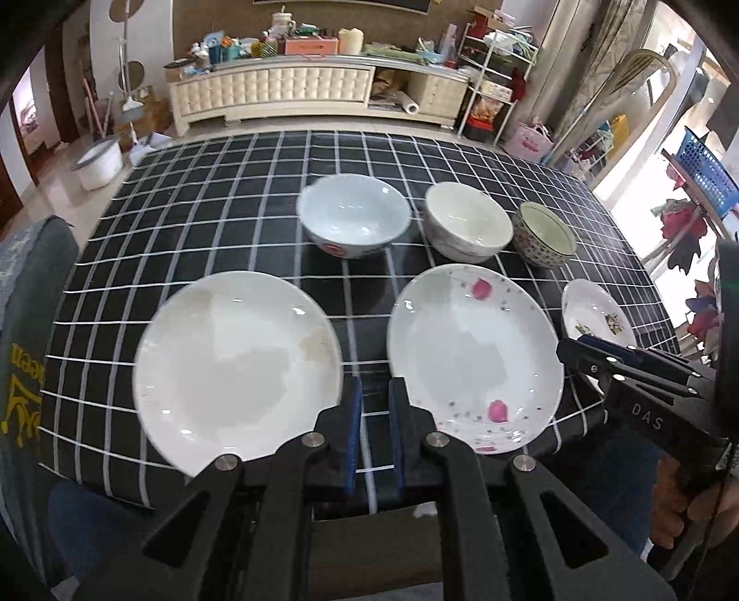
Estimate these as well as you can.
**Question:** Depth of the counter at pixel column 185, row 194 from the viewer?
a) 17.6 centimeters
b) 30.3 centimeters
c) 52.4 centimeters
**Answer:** b) 30.3 centimeters

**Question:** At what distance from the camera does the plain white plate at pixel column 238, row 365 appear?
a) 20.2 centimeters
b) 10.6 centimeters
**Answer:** a) 20.2 centimeters

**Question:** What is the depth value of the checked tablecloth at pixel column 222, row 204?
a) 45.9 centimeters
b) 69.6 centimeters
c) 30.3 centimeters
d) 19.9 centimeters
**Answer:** c) 30.3 centimeters

